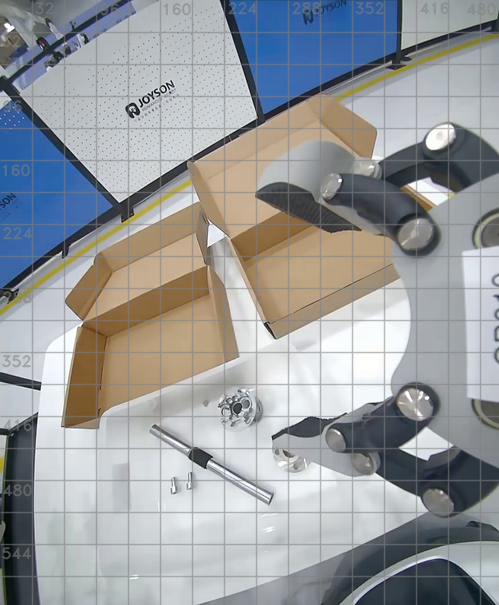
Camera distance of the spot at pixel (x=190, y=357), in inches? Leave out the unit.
17.0

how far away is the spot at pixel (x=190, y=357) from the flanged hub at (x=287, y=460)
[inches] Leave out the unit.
9.3

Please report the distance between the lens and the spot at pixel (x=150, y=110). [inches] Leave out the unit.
63.1

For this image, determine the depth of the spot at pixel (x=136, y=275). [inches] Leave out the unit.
22.4

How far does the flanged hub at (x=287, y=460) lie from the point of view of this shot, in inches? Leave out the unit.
11.7

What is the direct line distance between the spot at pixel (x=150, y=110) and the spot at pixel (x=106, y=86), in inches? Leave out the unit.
12.4

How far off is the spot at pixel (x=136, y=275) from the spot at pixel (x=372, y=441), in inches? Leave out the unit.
23.8

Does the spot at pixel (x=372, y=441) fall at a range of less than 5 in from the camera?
Yes

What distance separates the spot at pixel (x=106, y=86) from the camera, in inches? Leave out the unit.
55.0

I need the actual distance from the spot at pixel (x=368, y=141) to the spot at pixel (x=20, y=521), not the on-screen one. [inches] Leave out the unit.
56.4

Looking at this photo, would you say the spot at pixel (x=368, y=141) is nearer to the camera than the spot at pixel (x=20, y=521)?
Yes

